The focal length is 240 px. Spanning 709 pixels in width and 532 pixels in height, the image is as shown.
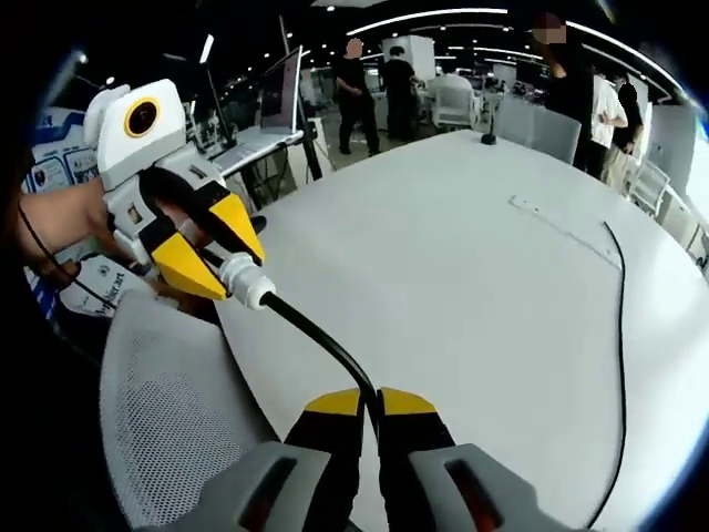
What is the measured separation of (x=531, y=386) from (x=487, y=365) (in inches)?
2.41

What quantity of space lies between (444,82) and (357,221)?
108.08 inches

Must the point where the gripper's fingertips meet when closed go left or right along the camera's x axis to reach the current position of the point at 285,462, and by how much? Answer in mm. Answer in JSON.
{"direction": "left", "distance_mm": 25}

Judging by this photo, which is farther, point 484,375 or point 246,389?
point 246,389

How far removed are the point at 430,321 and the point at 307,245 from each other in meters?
0.251

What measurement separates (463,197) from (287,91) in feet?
1.667

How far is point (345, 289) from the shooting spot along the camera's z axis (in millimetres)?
326

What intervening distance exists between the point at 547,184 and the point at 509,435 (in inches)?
25.65

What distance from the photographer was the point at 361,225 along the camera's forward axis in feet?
1.392

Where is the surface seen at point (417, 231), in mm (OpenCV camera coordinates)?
(92, -76, 391)

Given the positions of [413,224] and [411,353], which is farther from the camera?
[413,224]

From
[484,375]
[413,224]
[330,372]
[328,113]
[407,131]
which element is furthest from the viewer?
[328,113]

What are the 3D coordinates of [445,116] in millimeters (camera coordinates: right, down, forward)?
(992, -1906, 2224)

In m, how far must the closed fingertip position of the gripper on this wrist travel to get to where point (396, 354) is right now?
0.131

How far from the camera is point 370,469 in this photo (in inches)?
6.55

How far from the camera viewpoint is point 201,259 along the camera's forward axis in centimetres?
10.0

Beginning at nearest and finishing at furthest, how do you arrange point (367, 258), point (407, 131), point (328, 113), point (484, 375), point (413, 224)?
1. point (484, 375)
2. point (367, 258)
3. point (413, 224)
4. point (407, 131)
5. point (328, 113)

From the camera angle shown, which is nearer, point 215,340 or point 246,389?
point 246,389

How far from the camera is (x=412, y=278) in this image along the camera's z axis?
0.321 metres

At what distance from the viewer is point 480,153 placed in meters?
0.648

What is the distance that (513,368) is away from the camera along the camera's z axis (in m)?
0.208

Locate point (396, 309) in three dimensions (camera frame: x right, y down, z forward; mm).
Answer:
(41, 43, 291)

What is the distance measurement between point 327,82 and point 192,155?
5585 mm

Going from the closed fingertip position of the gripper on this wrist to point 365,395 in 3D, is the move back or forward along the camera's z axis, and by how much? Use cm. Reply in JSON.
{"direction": "back", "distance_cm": 1.9}

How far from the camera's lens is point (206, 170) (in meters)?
0.128

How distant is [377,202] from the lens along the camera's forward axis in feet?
1.558

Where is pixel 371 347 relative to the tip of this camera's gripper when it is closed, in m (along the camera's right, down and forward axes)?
(0.006, 0.021, 0.135)
